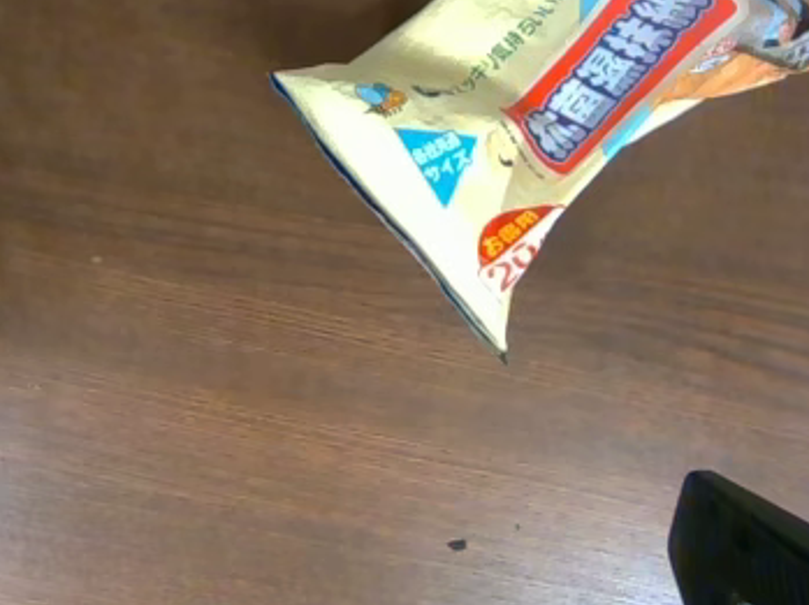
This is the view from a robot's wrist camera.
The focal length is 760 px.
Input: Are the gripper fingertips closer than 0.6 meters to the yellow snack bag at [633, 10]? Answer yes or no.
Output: yes
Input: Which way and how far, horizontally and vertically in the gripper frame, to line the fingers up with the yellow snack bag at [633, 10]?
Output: 0.122 meters to the right, 0.030 meters up
